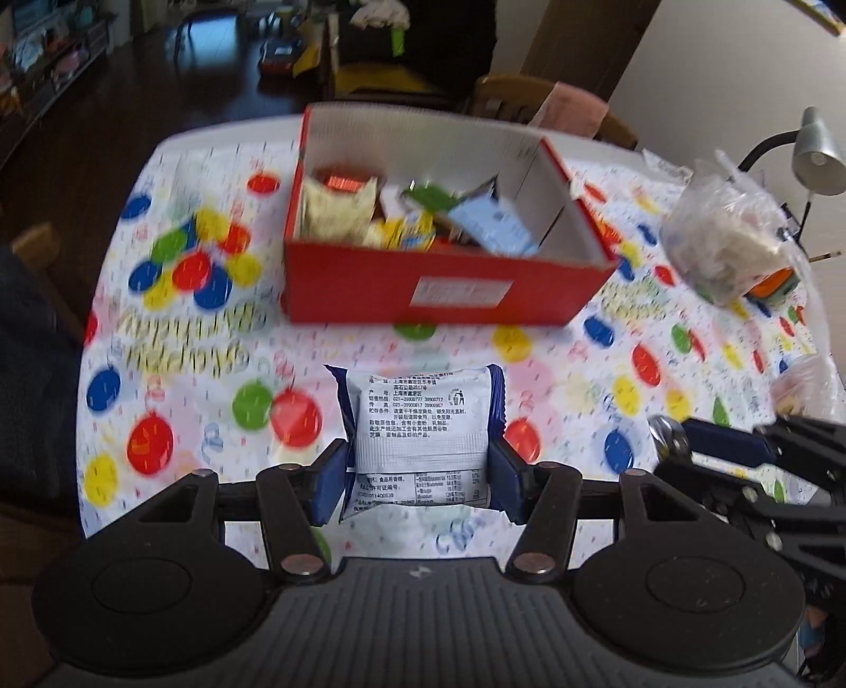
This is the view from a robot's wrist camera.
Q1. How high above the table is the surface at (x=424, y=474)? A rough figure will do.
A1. 16cm

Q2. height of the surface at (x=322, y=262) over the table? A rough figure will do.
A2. 9cm

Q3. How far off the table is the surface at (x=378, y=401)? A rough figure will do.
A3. 16cm

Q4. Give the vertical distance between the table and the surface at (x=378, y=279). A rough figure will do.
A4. 7cm

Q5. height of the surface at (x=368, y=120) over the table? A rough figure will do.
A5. 9cm

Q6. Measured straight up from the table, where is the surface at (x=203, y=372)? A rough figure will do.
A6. 0cm

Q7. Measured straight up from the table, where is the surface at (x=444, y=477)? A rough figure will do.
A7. 16cm

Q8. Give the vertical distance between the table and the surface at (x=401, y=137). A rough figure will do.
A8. 7cm

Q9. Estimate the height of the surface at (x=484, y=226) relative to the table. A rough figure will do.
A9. 6cm

